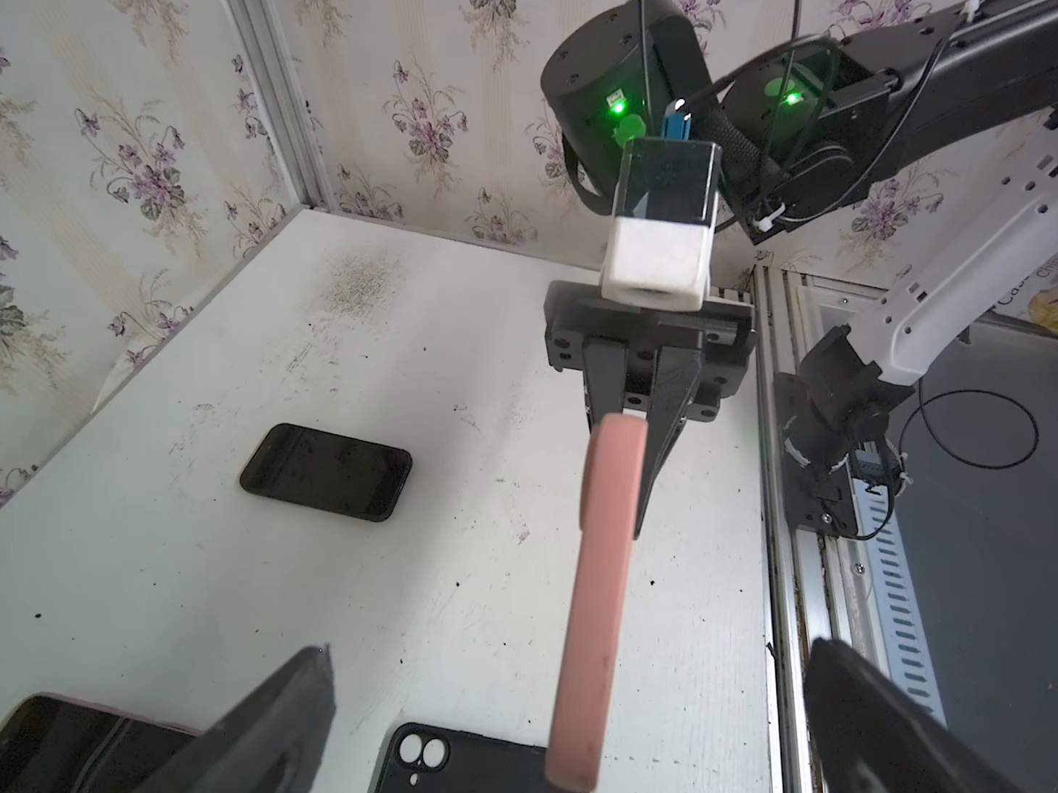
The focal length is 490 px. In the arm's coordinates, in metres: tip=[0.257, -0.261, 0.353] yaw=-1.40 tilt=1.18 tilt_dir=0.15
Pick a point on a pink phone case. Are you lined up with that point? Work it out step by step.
Pink phone case: at (611, 486)
Going straight down, the gripper lands at: (570, 675)
Offset right in the picture ≈ 0.008 m
Offset up in the picture ≈ 0.032 m
Picture right, in the arm's axes = (cos(yaw), sin(yaw)) = (cos(-1.40), sin(-1.40)) = (0.170, -0.985)
Picture up, in the arm's axes = (-sin(yaw), cos(yaw)) = (0.985, 0.170)
Move = offset right × picture right + offset up × picture up = 0.008 × (0.170, -0.985) + 0.032 × (0.985, 0.170) = (0.033, -0.002) m
Target = tip + move = (0.257, -0.261) + (0.033, -0.002) = (0.290, -0.263) m
Distance to move = √(0.033² + (-0.002)²) = 0.033 m
Lined up (within 0.02 m)? 0.033 ≥ 0.02, so no
